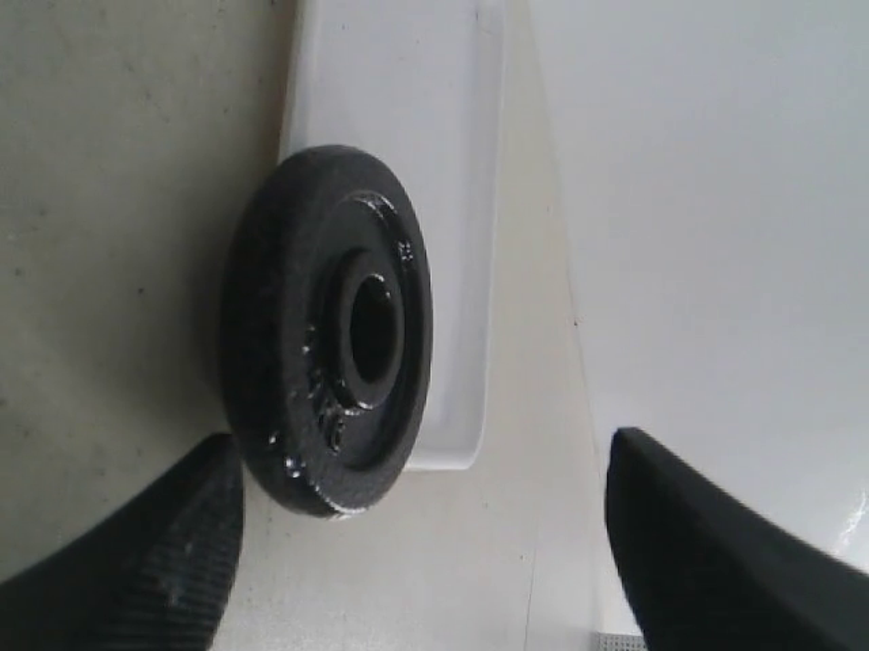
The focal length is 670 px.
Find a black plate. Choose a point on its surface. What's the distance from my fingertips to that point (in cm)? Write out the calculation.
Where the fingertips would meet: at (429, 473), depth ≈ 12.0 cm
Black plate: at (334, 326), depth ≈ 14.9 cm
Forward = object depth − fingertip depth = 14.9 − 12.0 = 2.9 cm
Right of the fingertips ≈ -2.1 cm
Down from the fingertips ≈ -2.5 cm
Distance = √(forward² + right² + down²) = √(2.9² + (-2.1)² + (-2.5)²) = 4.4 cm
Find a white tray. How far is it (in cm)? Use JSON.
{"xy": [394, 95], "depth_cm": 24.3}
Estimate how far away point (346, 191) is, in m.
0.15
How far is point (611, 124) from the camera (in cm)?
58.8
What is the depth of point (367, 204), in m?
0.17
